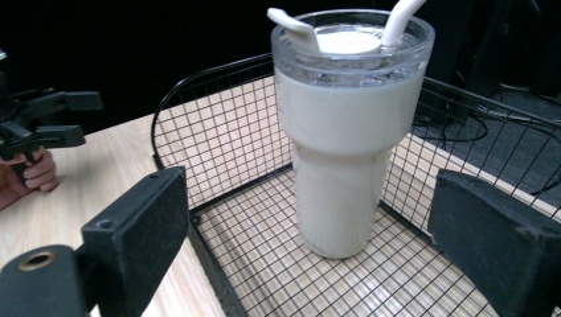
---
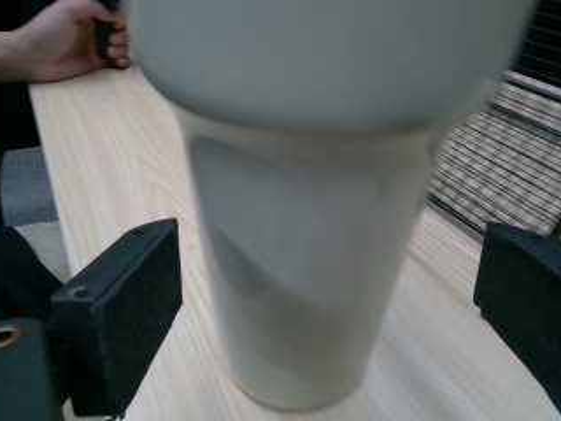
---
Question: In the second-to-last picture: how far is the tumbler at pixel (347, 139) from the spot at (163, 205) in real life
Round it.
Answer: 12 centimeters

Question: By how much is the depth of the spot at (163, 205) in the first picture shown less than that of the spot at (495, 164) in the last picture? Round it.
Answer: 26 centimeters

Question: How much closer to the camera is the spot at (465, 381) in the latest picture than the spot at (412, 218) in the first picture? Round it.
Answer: 14 centimeters

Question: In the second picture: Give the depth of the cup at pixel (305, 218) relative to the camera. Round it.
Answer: 11 centimeters

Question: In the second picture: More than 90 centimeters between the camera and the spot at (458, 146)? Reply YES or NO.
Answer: NO

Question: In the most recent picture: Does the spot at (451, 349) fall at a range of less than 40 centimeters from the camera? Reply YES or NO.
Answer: YES

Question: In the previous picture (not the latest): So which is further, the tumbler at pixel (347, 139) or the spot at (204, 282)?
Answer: The spot at (204, 282)

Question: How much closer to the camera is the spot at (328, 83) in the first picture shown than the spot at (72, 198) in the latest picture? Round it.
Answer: 12 centimeters

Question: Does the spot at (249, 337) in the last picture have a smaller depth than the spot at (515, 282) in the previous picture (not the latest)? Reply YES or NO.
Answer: NO

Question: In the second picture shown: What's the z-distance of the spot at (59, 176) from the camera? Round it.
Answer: 30 centimeters

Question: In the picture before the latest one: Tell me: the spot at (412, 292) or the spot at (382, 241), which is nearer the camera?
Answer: The spot at (412, 292)

